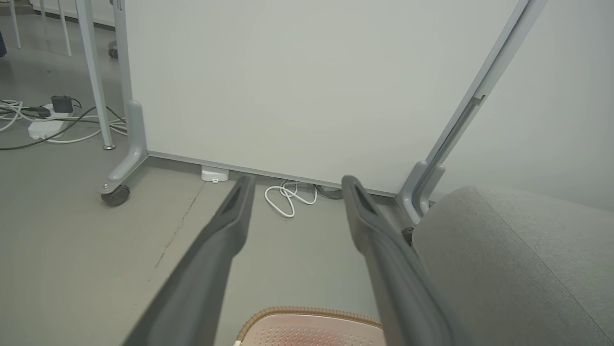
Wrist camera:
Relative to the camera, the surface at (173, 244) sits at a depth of 23.2 inches.
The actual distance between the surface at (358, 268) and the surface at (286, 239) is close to 8.9 inches.
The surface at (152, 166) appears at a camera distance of 31.7 inches.
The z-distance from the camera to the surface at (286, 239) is 27.3 inches.
